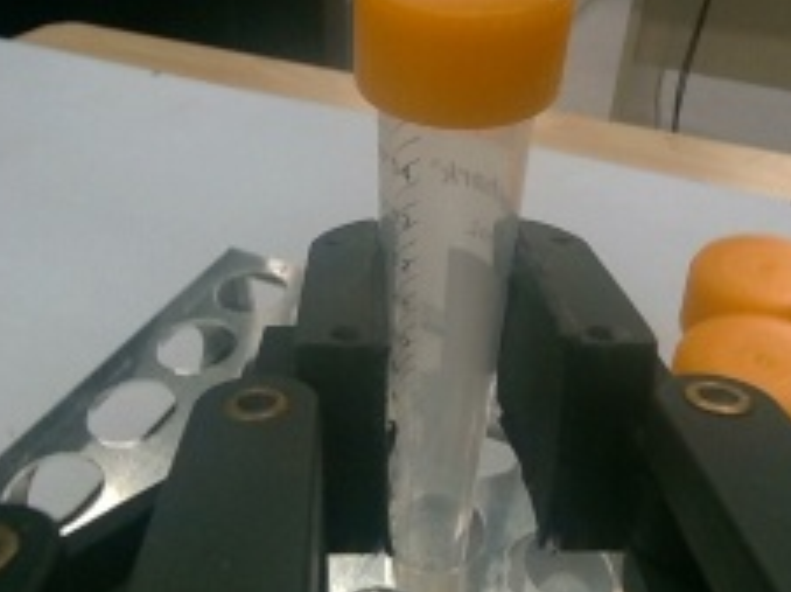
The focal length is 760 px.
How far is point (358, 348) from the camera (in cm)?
7.3
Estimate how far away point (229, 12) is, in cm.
142.8
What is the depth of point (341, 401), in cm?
7.5
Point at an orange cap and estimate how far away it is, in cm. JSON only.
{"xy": [463, 1], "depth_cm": 6.2}
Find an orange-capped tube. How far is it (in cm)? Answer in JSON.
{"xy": [757, 274], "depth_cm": 10.7}
